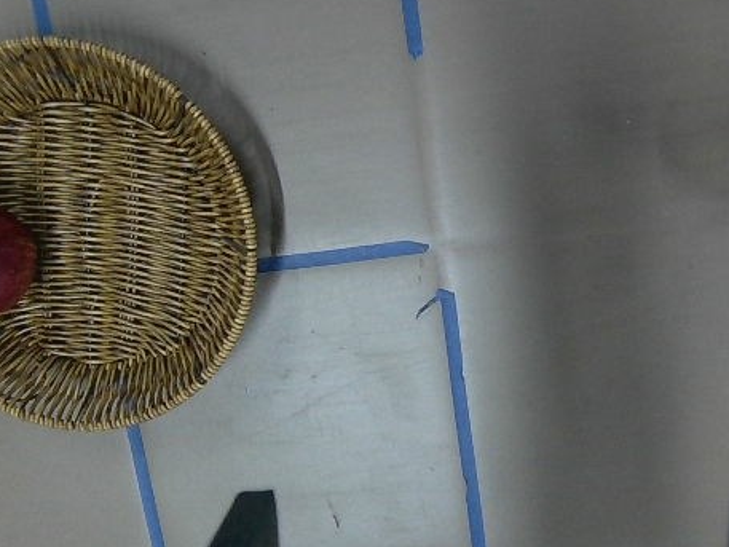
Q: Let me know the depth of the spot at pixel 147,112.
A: About 19.0 in.
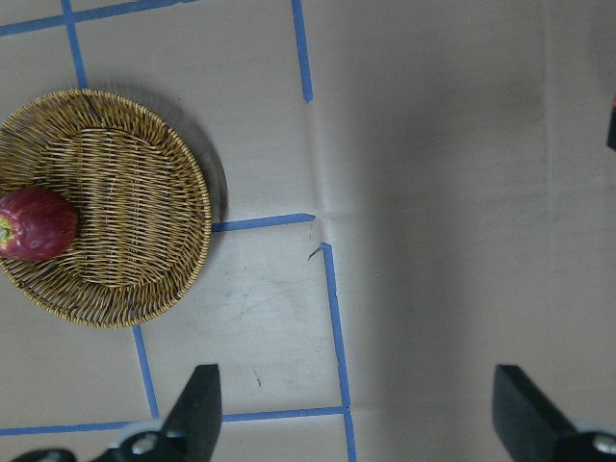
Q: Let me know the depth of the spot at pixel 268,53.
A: About 17.6 in.
